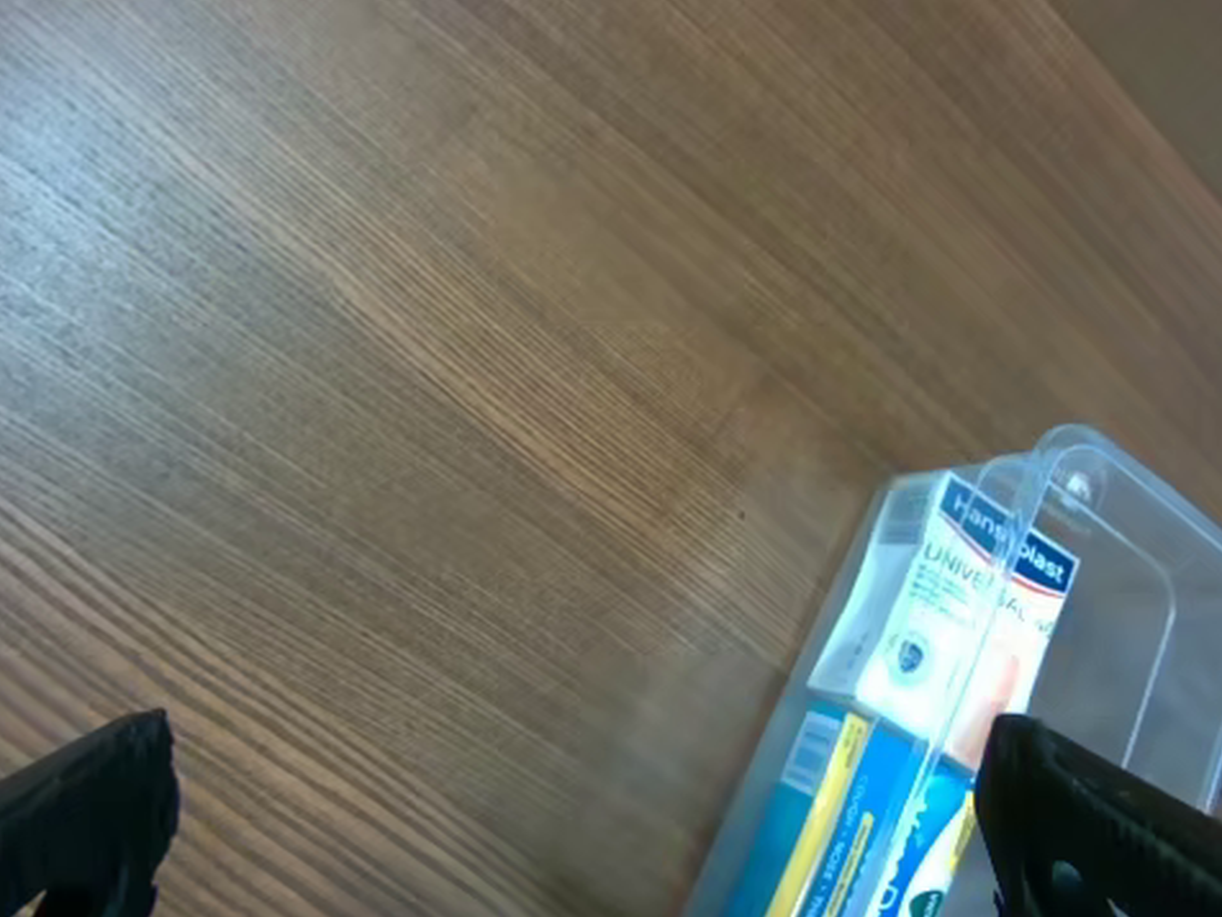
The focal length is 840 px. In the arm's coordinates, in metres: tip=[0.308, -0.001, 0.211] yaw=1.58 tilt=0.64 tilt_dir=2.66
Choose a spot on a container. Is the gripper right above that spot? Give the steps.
Container: at (1046, 592)
Spot straight below the gripper: (373, 609)
Gap right in the picture: about 0.275 m
Gap up in the picture: about 0.006 m
Picture right, in the arm's axes = (cos(yaw), sin(yaw)) = (cos(1.58), sin(1.58)) = (-0.009, 1.000)
Picture up, in the arm's axes = (-sin(yaw), cos(yaw)) = (-1.000, -0.009)
Move = gap right * picture right + gap up * picture up = 0.275 * (-0.009, 1.000) + 0.006 * (-1.000, -0.009) = (-0.008, 0.275) m
Goal = tip + move = (0.308, -0.001) + (-0.008, 0.275) = (0.300, 0.274) m
Length of the move = sqrt((-0.008)^2 + 0.275^2) = 0.275 m
Lined up (within 0.02 m)? 0.275 >= 0.02, so no
